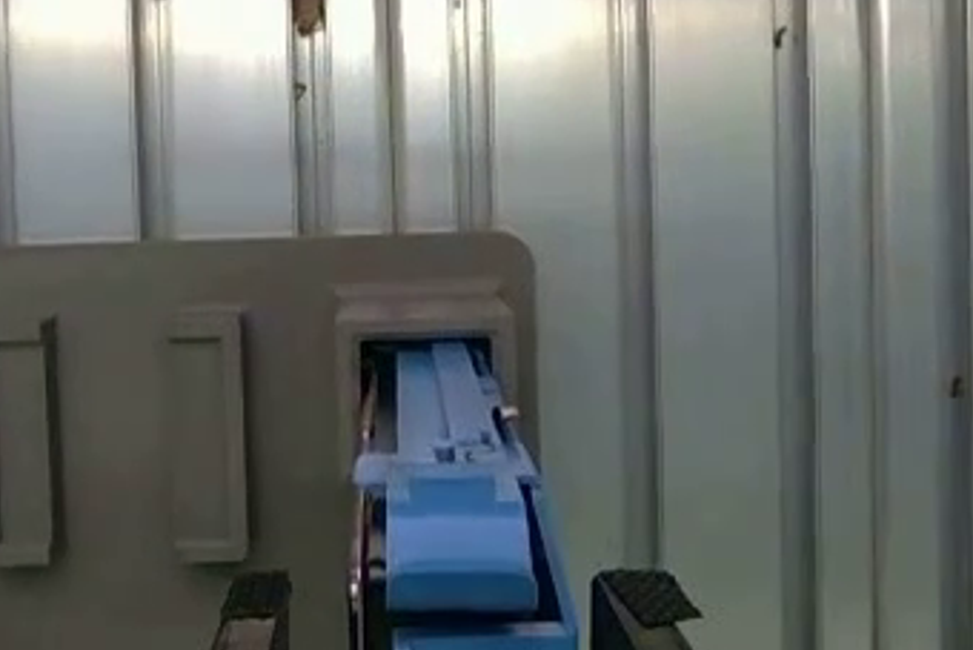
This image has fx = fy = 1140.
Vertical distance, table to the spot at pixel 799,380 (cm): 0
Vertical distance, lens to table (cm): 28
